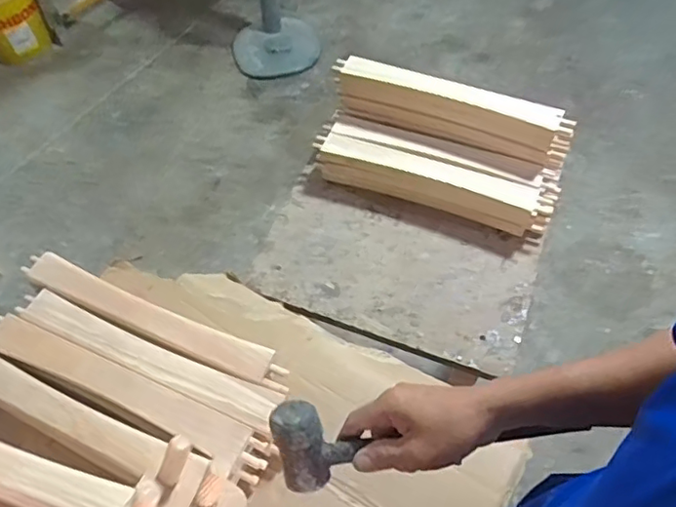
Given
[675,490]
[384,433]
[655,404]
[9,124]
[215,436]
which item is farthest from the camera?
[9,124]

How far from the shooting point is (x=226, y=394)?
2.182 ft

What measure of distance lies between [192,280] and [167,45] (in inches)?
69.52

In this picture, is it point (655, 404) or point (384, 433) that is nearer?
point (655, 404)

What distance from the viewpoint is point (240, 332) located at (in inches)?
30.21

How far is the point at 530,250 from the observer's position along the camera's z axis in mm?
988

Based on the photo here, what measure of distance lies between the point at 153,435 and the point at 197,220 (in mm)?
1273

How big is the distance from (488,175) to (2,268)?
155.4cm

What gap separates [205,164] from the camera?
2.04 m

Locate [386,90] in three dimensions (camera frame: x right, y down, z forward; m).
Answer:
(0.084, -0.284, 1.006)

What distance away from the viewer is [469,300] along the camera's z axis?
3.080 feet

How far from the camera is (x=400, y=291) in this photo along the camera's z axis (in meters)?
0.95

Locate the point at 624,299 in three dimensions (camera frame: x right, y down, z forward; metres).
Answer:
(0.819, 0.133, 1.707)

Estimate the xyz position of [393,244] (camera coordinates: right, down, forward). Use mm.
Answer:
(95, -16, 1002)

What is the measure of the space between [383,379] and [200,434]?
242mm

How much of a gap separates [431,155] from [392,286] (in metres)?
0.24

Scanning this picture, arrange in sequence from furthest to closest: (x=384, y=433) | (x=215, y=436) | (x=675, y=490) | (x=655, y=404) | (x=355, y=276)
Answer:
(x=355, y=276), (x=215, y=436), (x=384, y=433), (x=655, y=404), (x=675, y=490)

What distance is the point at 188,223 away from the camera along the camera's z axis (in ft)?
6.15

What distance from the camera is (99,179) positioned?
6.357 ft

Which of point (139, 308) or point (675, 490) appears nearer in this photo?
point (675, 490)

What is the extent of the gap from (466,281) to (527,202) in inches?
6.36

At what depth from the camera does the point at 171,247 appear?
5.888 ft
